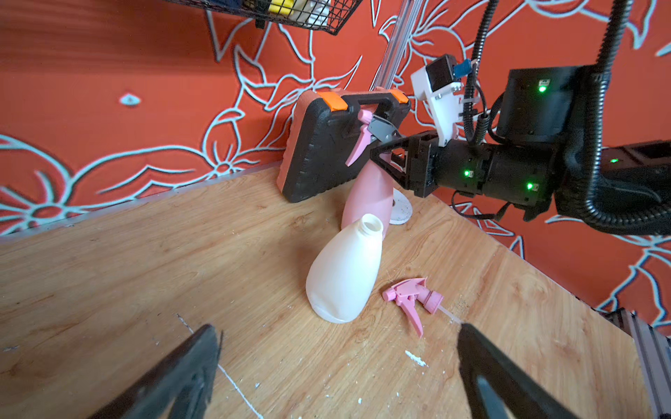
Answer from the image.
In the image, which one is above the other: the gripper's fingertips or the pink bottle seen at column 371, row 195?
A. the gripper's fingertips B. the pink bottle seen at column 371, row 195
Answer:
B.
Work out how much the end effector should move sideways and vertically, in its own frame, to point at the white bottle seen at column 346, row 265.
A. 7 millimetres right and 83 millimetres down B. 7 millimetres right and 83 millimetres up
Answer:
A.
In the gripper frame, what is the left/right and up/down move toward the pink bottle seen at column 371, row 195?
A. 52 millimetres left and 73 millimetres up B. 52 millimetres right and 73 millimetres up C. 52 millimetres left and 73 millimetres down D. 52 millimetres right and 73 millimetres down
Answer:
D.
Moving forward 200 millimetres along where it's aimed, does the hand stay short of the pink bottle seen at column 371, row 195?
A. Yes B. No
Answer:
A.
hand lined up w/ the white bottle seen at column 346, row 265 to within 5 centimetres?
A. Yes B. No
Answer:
B.
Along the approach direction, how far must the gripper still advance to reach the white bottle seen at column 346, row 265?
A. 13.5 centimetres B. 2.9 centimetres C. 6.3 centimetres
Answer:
A.
